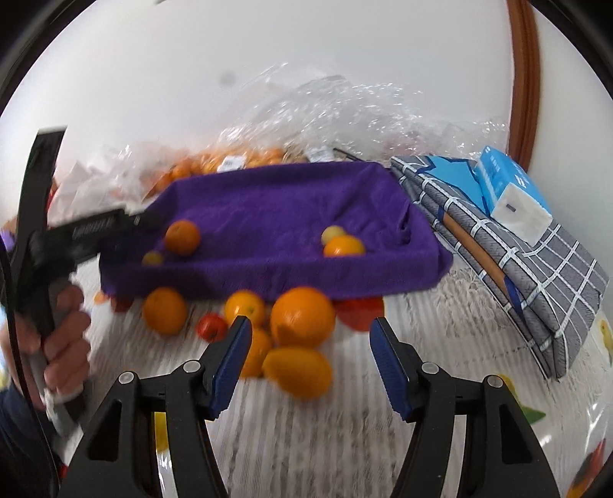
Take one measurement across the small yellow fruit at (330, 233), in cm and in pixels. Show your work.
Physical span: about 2.2 cm
Edge pixels: (321, 239), (342, 227)
Span in the image = sqrt((342 - 321)^2 + (239 - 227)^2) = 24 px
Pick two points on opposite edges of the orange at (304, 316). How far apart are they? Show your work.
Physical span: about 4.2 cm
Edge pixels: (270, 315), (335, 318)
Span in the image = sqrt((335 - 270)^2 + (318 - 315)^2) = 65 px
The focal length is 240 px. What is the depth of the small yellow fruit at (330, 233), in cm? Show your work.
Depth = focal length * physical span / span in the image = 240 * 2.2 / 24 = 22.0 cm
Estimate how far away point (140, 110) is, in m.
0.38
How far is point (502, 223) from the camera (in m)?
0.22
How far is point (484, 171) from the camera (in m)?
0.27
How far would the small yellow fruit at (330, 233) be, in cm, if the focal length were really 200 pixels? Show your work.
Depth = focal length * physical span / span in the image = 200 * 2.2 / 24 = 18.3 cm
